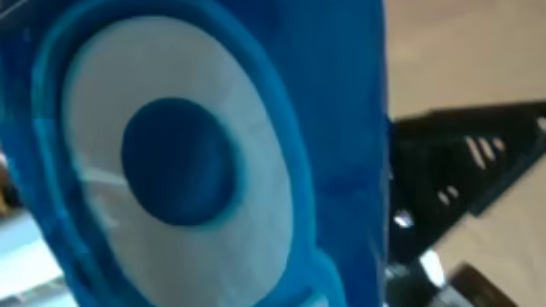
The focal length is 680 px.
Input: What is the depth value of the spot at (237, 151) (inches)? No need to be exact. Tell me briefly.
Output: The spot at (237, 151) sits 3 inches from the camera.
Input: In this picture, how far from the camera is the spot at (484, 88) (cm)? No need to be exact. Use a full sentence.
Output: Measured from the camera, the spot at (484, 88) is 85 centimeters away.
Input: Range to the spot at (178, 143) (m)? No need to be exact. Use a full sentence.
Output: The spot at (178, 143) appears at a camera distance of 0.07 meters.
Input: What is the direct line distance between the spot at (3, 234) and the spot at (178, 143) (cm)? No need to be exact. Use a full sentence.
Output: In the real scene, the spot at (3, 234) and the spot at (178, 143) are separated by 47 centimeters, point to point.
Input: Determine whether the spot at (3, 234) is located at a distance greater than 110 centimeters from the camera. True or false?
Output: false
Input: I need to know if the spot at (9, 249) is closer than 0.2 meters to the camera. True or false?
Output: false
